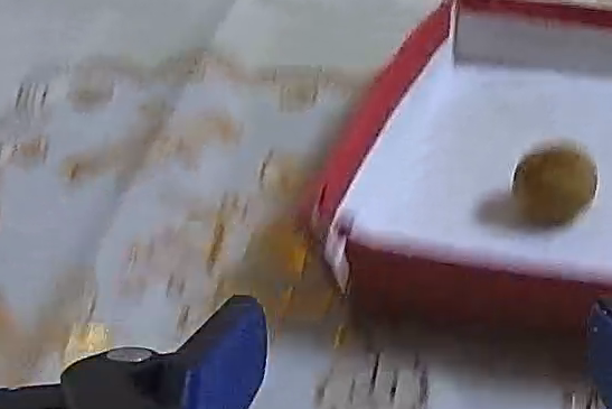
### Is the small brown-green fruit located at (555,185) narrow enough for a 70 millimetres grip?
yes

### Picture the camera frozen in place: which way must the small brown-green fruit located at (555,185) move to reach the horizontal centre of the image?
left

